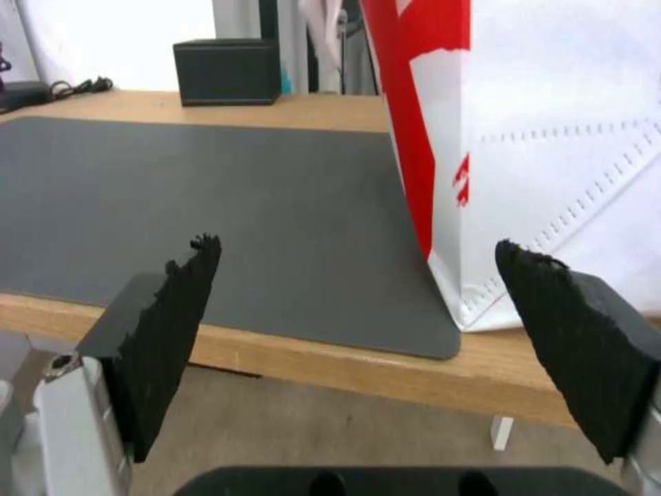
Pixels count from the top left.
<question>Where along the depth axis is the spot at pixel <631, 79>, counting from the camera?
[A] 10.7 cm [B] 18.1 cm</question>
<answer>B</answer>
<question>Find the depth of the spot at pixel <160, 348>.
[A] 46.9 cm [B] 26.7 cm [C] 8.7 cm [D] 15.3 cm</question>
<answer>C</answer>
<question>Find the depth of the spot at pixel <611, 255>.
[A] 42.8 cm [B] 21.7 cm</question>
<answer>B</answer>
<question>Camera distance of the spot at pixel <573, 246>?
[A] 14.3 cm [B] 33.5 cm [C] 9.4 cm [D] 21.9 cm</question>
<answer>D</answer>
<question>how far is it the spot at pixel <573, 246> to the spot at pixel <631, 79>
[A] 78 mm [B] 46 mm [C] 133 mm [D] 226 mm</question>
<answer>A</answer>
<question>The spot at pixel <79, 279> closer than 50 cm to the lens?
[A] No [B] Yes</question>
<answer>B</answer>
